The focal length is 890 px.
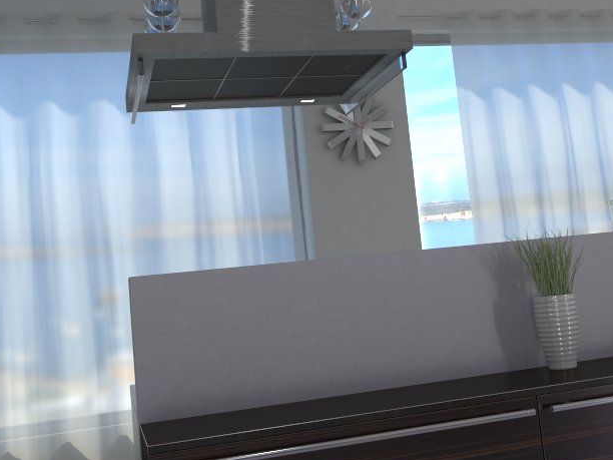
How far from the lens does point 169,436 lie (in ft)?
8.07

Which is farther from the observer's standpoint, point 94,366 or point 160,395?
point 94,366

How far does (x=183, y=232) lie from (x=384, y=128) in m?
1.52

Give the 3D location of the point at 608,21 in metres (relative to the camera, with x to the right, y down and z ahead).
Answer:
(2.33, -1.60, 6.61)

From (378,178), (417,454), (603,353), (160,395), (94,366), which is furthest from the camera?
(378,178)

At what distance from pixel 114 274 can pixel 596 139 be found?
3.60 meters

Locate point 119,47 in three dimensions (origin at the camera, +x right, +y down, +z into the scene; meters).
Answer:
(-1.20, -1.18, 5.78)

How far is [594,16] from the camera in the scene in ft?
21.8

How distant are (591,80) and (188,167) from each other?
10.2 ft

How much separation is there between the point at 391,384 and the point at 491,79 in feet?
13.0

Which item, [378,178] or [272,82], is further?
[378,178]

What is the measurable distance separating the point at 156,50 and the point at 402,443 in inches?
58.6

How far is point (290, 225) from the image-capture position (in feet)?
19.5

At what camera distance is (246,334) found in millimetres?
2885

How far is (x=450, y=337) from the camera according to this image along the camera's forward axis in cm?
303

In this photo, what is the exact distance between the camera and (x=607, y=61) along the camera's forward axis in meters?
6.60

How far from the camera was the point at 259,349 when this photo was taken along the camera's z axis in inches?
114

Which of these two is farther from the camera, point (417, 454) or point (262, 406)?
point (262, 406)

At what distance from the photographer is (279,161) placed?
5.96 meters

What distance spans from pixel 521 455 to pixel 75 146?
3.92 metres

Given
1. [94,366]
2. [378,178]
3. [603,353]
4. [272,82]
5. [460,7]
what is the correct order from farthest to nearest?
[460,7]
[378,178]
[94,366]
[272,82]
[603,353]

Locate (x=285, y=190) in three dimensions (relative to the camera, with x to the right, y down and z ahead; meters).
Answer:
(-0.14, -0.26, 5.96)

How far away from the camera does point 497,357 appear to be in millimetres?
3067
